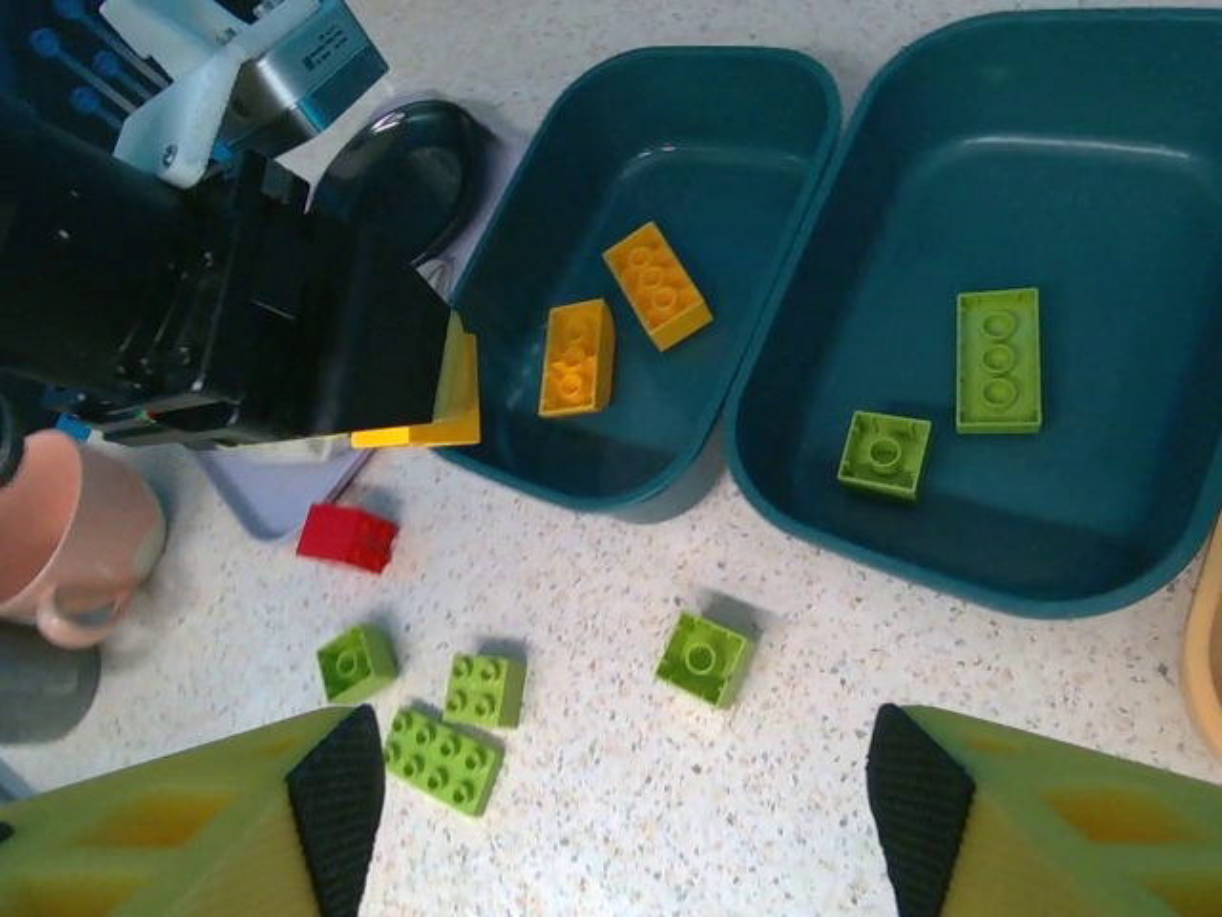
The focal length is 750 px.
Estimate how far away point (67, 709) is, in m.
0.48
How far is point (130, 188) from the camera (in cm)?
16.6
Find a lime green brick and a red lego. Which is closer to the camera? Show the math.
Lime green brick: at (485, 682), depth ≈ 35.4 cm
Red lego: at (354, 535), depth ≈ 40.7 cm
Compare the depths: 35.4 < 40.7
Answer: lime green brick
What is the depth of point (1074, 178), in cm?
34.1
